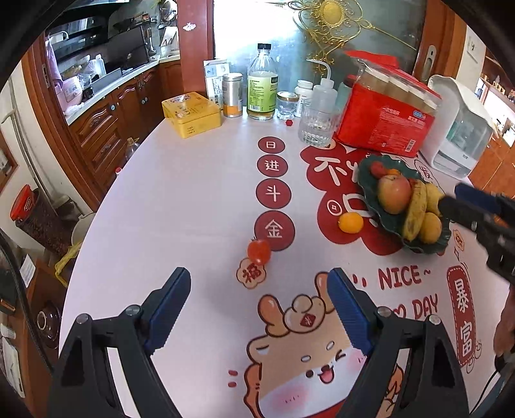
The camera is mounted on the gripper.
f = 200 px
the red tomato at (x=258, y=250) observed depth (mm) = 222
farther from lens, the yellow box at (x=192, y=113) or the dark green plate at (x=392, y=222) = yellow box
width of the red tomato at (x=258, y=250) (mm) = 27
